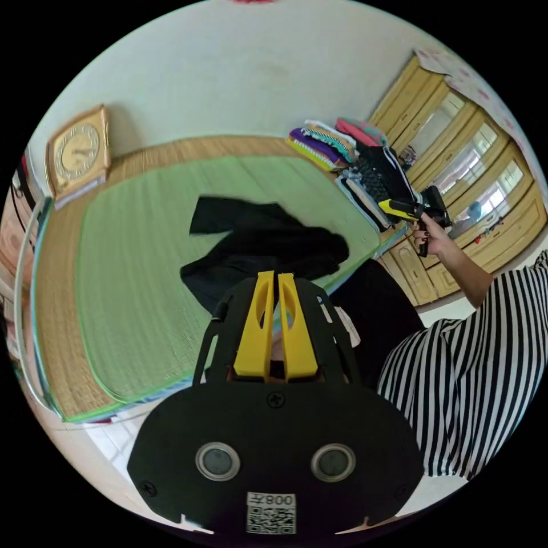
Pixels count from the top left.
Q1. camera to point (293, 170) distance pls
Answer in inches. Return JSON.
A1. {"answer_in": 26.9}

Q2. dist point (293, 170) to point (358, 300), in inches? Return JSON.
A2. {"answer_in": 26.0}

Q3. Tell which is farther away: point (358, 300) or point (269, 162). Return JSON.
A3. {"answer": "point (269, 162)"}

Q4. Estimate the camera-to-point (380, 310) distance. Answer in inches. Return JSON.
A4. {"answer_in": 17.0}

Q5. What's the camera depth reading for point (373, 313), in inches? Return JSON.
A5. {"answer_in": 17.0}

